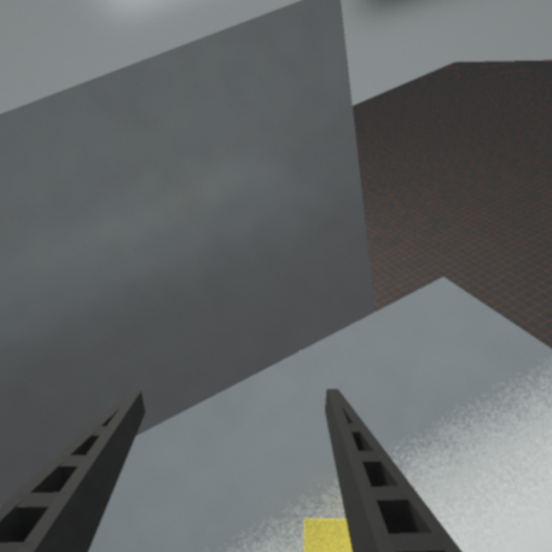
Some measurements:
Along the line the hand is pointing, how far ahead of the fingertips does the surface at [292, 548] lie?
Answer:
4.4 inches.
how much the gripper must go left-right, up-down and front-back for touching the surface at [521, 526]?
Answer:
Right 9.5 inches; down 9.3 inches; forward 3.6 inches.
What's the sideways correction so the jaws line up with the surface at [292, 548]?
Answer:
Right 1.3 inches.
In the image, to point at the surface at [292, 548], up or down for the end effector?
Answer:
Down.
